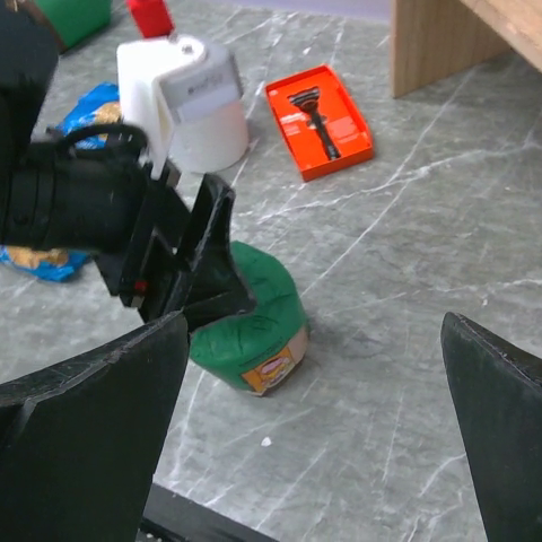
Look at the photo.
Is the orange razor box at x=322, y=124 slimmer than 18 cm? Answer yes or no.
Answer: Yes
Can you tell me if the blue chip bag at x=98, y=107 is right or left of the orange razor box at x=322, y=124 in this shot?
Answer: Left
